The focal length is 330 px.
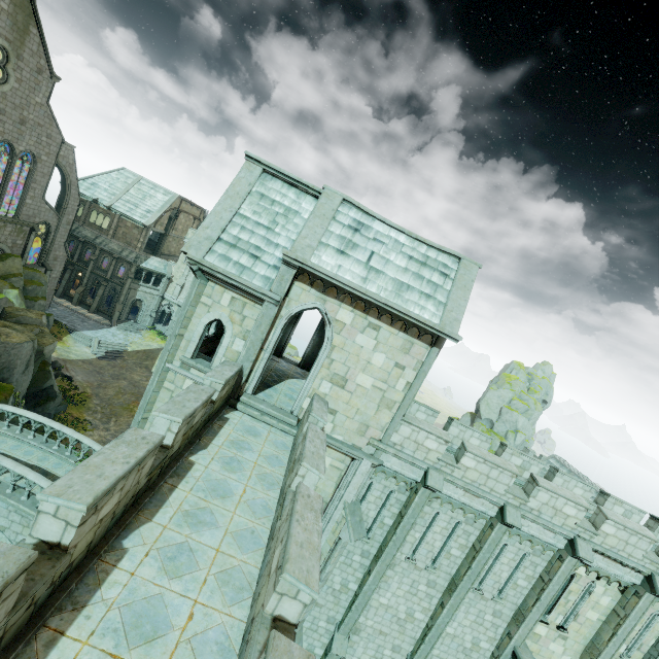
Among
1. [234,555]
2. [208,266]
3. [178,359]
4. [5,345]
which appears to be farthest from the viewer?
[5,345]

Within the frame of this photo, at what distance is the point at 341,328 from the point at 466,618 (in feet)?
44.8

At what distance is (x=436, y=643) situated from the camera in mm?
13703

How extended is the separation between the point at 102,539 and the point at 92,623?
1311 mm

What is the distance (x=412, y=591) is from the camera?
1396 centimetres

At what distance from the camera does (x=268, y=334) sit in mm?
12359

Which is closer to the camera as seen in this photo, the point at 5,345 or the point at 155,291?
the point at 5,345

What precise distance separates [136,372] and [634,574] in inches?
1779

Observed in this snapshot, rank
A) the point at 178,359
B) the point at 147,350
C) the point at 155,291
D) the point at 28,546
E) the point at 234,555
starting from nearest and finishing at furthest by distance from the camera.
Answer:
the point at 28,546, the point at 234,555, the point at 178,359, the point at 147,350, the point at 155,291

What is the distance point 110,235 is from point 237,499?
5157 centimetres

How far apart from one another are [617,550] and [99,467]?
1867cm

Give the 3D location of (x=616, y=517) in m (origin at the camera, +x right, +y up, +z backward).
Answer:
(11.68, -7.65, -13.42)

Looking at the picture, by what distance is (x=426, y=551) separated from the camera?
1377cm

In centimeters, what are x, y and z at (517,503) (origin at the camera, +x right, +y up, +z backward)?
(752, -694, -1318)

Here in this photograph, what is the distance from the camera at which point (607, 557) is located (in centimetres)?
1345

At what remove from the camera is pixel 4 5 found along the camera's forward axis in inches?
989

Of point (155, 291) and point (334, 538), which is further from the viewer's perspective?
point (155, 291)

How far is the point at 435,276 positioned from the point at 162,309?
49.1 m

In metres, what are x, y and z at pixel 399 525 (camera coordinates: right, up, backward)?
(2.75, -7.75, -13.02)

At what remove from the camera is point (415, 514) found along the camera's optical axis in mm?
12938

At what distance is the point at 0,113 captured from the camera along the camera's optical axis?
28.1m

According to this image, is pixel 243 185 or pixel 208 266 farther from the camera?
pixel 243 185

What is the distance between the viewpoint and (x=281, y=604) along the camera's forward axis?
4.88 metres
